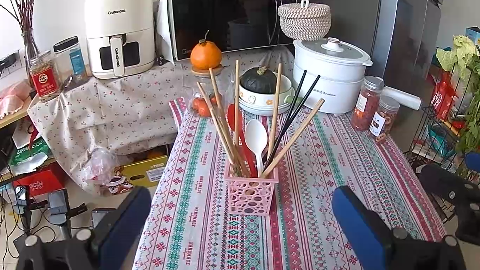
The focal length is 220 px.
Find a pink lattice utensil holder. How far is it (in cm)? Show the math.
Location: (249, 195)
Endpoints: (227, 187), (273, 192)
Span in pixels = √((273 - 227)² + (192 - 187)²) = 46 px
True span ≈ 6.9 cm
Distance from the camera = focal length · true span / span in pixels = 220 · 6.9 / 46 = 33.0 cm
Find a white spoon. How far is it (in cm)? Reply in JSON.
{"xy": [254, 133], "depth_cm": 33.7}
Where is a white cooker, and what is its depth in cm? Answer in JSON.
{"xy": [341, 63], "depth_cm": 48.5}
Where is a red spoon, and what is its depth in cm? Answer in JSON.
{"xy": [249, 155], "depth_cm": 34.6}
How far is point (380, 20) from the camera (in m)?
0.567
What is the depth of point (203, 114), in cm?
57.3
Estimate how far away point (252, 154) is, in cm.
34.8
